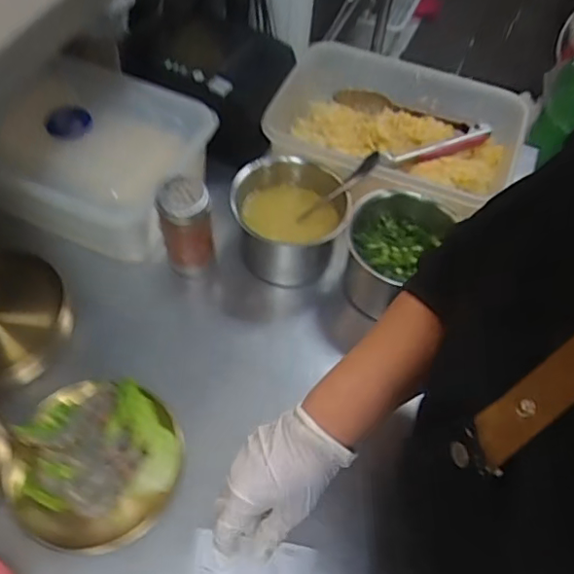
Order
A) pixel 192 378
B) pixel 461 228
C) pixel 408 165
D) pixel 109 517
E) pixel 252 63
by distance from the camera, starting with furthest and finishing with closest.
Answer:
pixel 252 63
pixel 408 165
pixel 192 378
pixel 109 517
pixel 461 228

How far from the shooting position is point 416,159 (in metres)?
0.719

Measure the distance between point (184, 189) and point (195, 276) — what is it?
0.399 feet

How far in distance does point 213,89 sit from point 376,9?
1.199 metres

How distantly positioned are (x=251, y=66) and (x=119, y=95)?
18.4cm

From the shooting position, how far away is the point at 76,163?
666 millimetres

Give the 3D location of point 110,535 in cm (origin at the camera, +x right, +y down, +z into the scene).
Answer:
(-16.5, 23.2, 53.5)

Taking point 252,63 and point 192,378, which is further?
point 252,63

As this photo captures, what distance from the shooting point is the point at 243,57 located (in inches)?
30.23

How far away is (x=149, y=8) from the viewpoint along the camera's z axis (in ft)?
2.854

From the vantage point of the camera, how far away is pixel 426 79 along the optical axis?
0.751m

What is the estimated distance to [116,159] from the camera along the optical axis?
696 mm

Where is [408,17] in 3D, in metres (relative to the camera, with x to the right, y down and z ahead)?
(0.417, -0.927, 1.978)

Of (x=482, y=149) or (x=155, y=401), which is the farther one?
(x=482, y=149)

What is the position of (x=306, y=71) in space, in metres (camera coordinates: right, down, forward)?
(0.027, -0.288, 0.768)

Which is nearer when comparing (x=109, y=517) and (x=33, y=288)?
(x=109, y=517)

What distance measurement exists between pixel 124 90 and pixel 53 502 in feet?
1.648

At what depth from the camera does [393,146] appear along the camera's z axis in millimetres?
754

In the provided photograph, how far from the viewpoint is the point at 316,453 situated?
0.439 meters

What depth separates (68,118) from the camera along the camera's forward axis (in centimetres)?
70.5

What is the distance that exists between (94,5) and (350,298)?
58.2cm

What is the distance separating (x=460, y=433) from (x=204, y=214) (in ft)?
1.324

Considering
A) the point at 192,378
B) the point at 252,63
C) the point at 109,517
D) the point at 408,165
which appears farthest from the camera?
the point at 252,63
